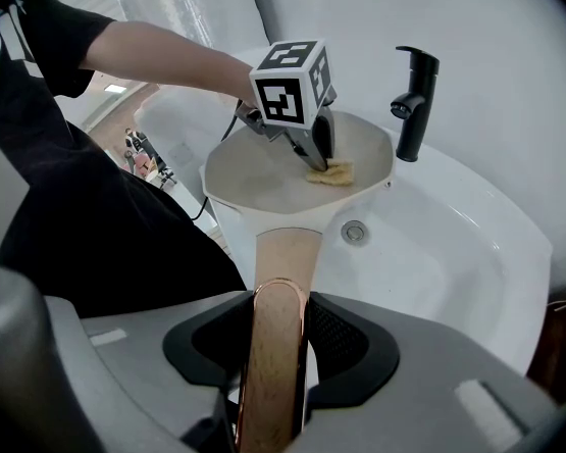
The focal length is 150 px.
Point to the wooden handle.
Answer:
(281, 267)

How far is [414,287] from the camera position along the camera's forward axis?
145mm

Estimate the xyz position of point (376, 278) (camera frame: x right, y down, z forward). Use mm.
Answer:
(114, 63, 166)

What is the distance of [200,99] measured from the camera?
0.982ft

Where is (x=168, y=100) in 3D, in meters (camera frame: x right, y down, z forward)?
(-0.286, -0.311, 0.262)

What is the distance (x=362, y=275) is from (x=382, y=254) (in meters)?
0.040

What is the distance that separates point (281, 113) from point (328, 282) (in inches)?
8.17

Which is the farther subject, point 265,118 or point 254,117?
point 254,117

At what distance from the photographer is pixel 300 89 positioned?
0.369 ft

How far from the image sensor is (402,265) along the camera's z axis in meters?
0.162

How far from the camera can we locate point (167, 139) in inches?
12.65

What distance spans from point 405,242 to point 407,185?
105 mm

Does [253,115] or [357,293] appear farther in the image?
[253,115]

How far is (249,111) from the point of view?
21.4 cm

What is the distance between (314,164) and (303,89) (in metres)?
0.144

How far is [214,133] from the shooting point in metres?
0.376

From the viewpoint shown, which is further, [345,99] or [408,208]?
[345,99]

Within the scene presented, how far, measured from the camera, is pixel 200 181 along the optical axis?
44.5cm
